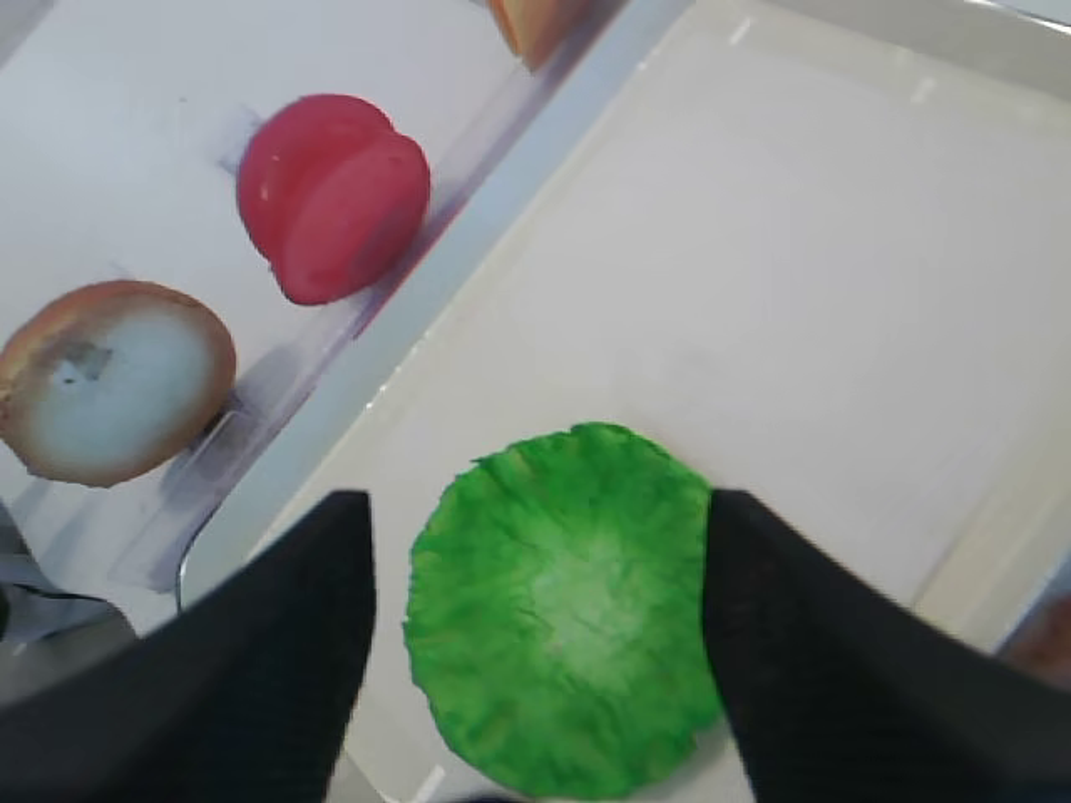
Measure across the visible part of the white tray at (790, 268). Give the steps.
Actual size ≈ 21.5 cm
Edges: (524, 217), (913, 602)
Size in the image = √((913 - 524)² + (602 - 217)²) = 547 px
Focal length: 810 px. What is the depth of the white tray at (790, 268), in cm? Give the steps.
Depth = focal length · actual size / size in the image = 810 · 21.5 / 547 = 31.8 cm
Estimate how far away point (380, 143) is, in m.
0.322
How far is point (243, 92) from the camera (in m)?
0.472
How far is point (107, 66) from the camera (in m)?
0.534
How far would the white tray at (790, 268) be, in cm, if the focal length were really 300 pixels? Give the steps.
Depth = focal length · actual size / size in the image = 300 · 21.5 / 547 = 11.8 cm
